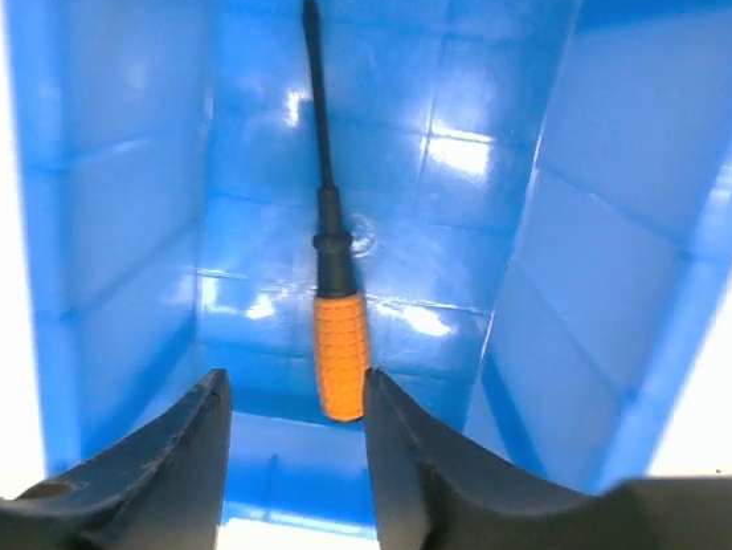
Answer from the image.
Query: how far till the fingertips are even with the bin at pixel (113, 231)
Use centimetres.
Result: 3.5 centimetres.
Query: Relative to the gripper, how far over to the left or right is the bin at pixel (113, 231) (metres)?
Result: 0.051 metres to the left.
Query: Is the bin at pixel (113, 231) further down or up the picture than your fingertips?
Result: Up.
